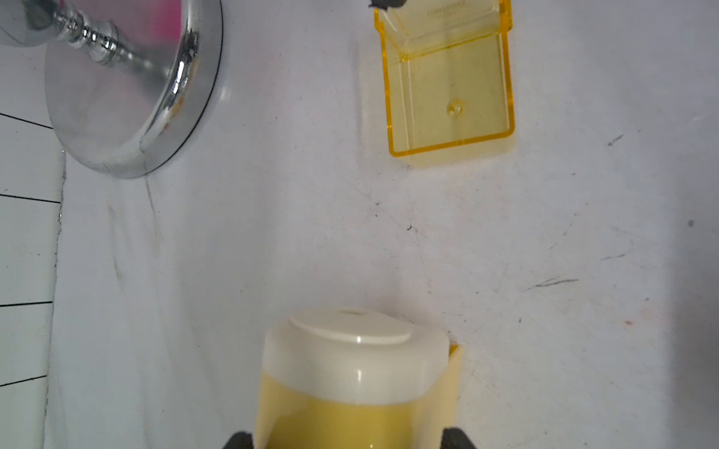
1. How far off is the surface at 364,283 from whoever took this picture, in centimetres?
Close to 16.7 cm.
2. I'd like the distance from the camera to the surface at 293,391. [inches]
3.3 in, roughly.
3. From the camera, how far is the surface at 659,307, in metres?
Looks like 0.132 m.
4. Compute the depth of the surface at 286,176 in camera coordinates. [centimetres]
Depth: 18.6 cm.
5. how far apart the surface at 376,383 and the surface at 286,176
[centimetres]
Best guess: 12.3 cm.
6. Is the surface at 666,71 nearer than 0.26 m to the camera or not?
Yes.
